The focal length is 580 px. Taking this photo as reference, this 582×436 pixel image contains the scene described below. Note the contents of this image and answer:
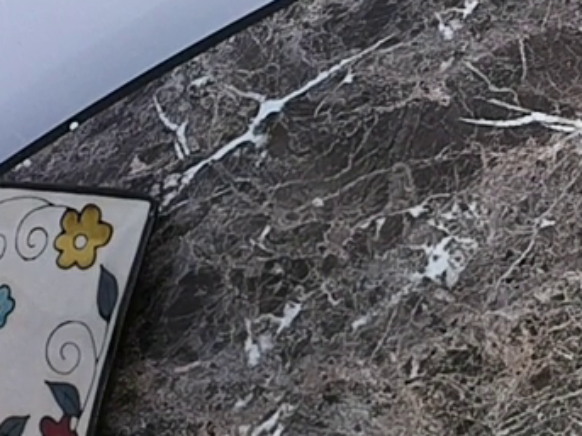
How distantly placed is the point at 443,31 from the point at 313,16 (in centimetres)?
10.2

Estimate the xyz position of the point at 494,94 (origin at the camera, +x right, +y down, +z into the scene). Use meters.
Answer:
(0.130, -0.079, 0.351)

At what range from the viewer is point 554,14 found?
36.5cm

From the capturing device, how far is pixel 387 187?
1.135ft

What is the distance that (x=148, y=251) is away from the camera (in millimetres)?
377

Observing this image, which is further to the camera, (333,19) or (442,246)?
(333,19)

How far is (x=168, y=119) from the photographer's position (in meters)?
0.421

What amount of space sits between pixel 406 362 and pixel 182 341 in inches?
5.24

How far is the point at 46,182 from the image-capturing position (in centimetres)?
43.4

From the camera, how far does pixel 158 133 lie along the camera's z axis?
16.49 inches

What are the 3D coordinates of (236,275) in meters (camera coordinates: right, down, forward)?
(-0.033, 0.035, 0.350)

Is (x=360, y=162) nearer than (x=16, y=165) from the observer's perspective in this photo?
Yes

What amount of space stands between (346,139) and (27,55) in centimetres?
25.9

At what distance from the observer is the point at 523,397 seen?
0.891ft

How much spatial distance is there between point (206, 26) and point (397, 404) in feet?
1.089

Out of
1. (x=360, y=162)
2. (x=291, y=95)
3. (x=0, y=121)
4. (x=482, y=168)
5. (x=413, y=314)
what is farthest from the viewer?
(x=0, y=121)

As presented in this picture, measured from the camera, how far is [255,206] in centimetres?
36.8

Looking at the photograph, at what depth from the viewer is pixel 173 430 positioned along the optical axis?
319mm

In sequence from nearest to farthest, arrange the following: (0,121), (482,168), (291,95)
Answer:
(482,168), (291,95), (0,121)

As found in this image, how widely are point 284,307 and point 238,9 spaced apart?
26.0cm

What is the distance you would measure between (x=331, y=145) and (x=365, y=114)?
1.21 inches

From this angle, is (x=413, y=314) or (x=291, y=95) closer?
(x=413, y=314)

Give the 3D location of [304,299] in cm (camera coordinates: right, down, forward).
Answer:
(0.8, 4.6, 33.1)
